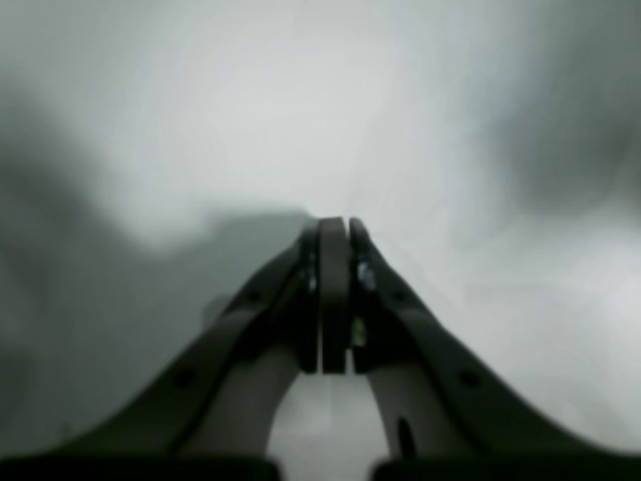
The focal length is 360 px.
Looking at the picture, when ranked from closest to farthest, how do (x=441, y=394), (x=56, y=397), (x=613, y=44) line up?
(x=441, y=394), (x=613, y=44), (x=56, y=397)

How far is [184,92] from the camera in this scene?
0.137 metres

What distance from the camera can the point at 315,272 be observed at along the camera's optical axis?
99 millimetres

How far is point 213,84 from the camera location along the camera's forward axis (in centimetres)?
13.5

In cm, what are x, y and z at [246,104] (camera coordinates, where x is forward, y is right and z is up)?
(13.3, -2.7, 4.9)

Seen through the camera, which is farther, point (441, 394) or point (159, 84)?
point (159, 84)

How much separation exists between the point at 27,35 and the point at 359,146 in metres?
0.142

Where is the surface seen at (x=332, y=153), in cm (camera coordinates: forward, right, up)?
(12.8, 0.4, 3.1)

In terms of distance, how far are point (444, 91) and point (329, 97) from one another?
0.126ft

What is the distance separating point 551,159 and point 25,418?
9.71 inches

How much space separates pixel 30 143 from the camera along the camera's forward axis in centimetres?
15.3

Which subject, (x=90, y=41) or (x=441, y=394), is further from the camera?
(x=90, y=41)

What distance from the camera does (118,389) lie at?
0.157m

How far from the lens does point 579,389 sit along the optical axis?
0.397 feet

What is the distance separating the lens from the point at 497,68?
115 mm

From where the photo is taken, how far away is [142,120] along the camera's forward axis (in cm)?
14.1

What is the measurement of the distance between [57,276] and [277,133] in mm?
114

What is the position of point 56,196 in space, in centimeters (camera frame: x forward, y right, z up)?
(15.3, -11.0, 1.8)

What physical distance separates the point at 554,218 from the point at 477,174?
2.8 cm

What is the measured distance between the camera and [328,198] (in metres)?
0.129

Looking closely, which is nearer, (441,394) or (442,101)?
(441,394)

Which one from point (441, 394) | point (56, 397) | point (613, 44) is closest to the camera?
point (441, 394)

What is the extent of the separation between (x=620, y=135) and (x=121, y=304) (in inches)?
7.48
